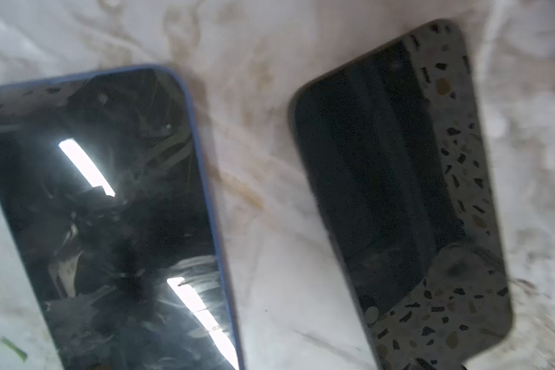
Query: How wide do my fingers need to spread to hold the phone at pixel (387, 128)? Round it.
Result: 0.07 m.
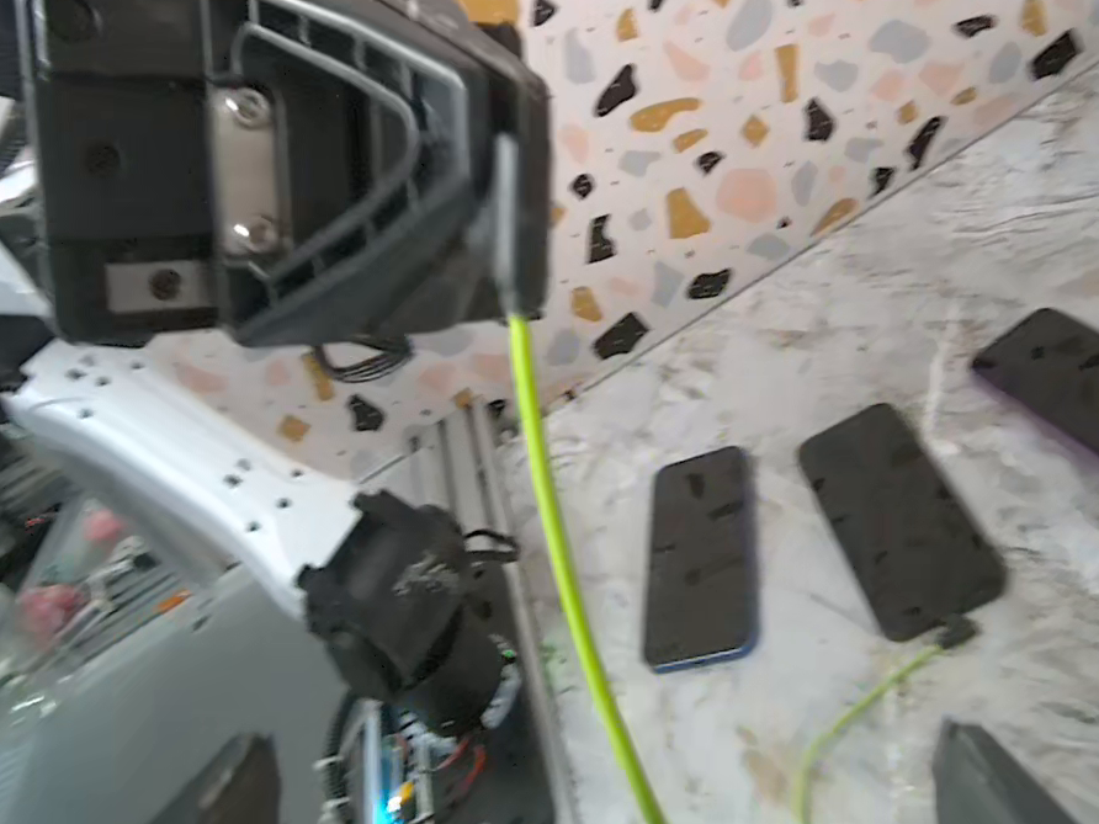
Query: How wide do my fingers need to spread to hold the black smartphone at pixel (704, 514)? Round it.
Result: 0.07 m.
